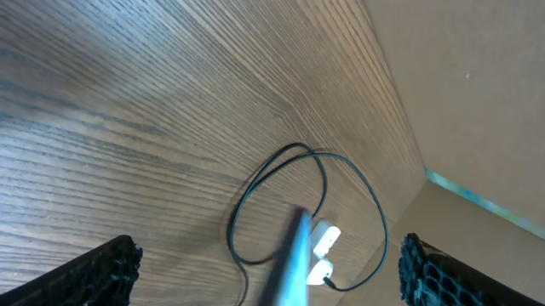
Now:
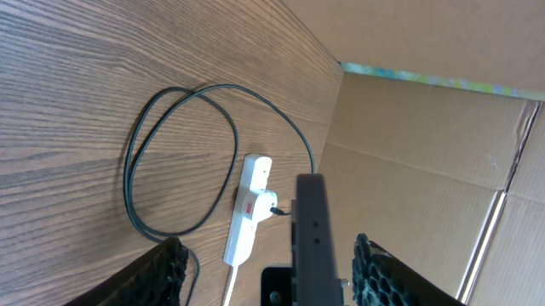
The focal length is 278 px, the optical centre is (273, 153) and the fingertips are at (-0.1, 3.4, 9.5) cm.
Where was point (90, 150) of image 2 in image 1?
[233, 168]
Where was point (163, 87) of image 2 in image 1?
[297, 141]
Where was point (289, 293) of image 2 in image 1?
out of view
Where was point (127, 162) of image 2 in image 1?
[250, 187]
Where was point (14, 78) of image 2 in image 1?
[226, 106]
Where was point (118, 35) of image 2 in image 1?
[290, 96]
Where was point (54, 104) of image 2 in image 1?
[233, 128]
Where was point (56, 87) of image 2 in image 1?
[241, 118]
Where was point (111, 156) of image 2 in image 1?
[240, 178]
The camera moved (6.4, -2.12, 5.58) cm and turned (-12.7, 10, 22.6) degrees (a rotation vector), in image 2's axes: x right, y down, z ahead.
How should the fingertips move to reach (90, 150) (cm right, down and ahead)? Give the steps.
Match in image 1: (233, 168)
Lens distortion: small
Without the rotation = (233, 168) rotated by (12.7, -10, -22.6) degrees = (179, 132)
Parallax in x = 179 − 90 = 89 px
Pixels from centre = 179 − 273 = -94 px
Depth = (focal length × move right − pixels from centre × move ahead) / parallax = (278 × 6.4 − (-94) × 5.58) / 89 = (1779.2 − (-524.52)) / 89 = 2303.72 / 89 = 25.9 cm
Right of the camera ≈ -17.3 cm
Down from the camera ≈ -0.3 cm
Offset = (right, down, depth) − fingertips = (-17.3, -0.3, 25.9) − (-0.1, 3.4, 9.5) = (-17.2, -3.7, 16.4) cm
If I closed now, would that point be between the fingertips? no
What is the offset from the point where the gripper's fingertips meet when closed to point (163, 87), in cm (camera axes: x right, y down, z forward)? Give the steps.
Match in image 1: (297, 141)
Lens distortion: small
Without the rotation = (297, 141) rotated by (12.7, -10, -22.6) degrees = (230, 80)
Parallax in x = 230 − 163 = 67 px
Pixels from centre = 230 − 273 = -43 px
Depth = (focal length × move right − pixels from centre × move ahead) / parallax = (278 × 6.4 − (-43) × 5.58) / 67 = (1779.2 − (-239.94)) / 67 = 2019.14 / 67 = 30.1 cm
Right of the camera ≈ -11.9 cm
Down from the camera ≈ -7.3 cm
Offset = (right, down, depth) − fingertips = (-11.9, -7.3, 30.1) − (-0.1, 3.4, 9.5) = (-11.8, -10.7, 20.6) cm
If I closed now, would that point be between the fingertips? no
